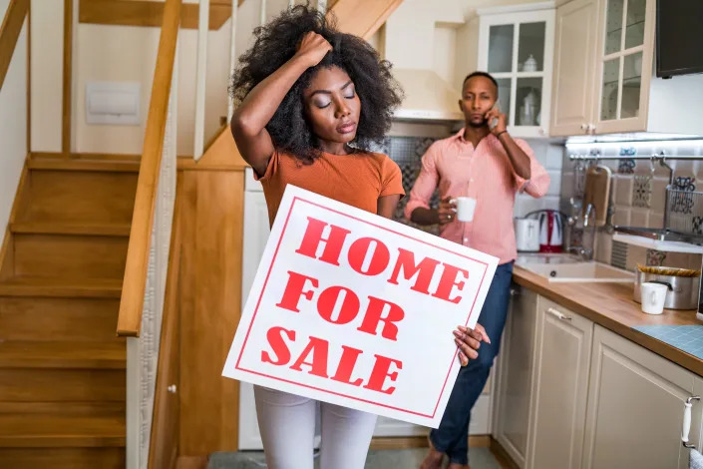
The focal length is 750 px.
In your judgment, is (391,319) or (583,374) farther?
(583,374)

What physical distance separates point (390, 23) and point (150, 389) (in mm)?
1999

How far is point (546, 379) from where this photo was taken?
2.73 metres

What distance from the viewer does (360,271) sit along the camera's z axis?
4.83 feet

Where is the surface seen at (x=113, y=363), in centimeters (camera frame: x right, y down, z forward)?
(-86, 47, 271)

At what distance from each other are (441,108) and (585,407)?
1490 mm

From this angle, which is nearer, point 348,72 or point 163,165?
point 348,72

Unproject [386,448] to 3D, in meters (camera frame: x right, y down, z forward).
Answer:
(0.16, 0.97, 3.40)

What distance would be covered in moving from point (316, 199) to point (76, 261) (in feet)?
6.69

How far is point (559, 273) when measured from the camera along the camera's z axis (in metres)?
3.24

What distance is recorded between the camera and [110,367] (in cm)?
272

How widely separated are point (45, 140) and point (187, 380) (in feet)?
5.04

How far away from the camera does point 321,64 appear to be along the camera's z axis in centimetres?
154

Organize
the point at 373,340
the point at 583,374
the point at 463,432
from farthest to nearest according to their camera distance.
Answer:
1. the point at 463,432
2. the point at 583,374
3. the point at 373,340

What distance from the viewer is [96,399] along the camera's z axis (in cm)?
278

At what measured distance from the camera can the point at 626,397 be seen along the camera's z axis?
2.12 m

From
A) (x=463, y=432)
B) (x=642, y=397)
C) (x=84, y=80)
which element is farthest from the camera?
(x=84, y=80)

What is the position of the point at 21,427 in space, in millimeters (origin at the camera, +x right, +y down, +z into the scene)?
(-1101, 643, 2508)

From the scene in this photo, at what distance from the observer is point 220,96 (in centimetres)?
378

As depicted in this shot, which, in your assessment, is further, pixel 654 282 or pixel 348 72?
pixel 654 282

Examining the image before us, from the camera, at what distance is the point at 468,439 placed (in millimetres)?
3330

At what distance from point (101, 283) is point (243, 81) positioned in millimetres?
1661

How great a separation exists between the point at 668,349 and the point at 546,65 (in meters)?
1.77
